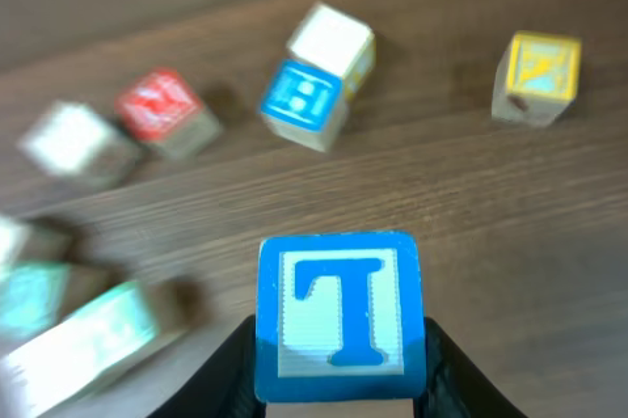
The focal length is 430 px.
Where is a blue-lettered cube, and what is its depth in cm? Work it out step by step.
Position in the image: (340, 345)
Edges: (257, 320), (422, 313)
Apparent size = sqrt((422 - 257)^2 + (320 - 313)^2) = 165 px
Actual size ≈ 3.2 cm
Distance = focal length * actual size / apparent size = 430 * 3.2 / 165 = 8.3 cm
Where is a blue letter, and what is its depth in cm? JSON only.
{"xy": [352, 269], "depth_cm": 8.4}
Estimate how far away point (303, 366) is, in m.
0.079
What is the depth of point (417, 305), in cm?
8.2
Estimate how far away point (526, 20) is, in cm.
24.0
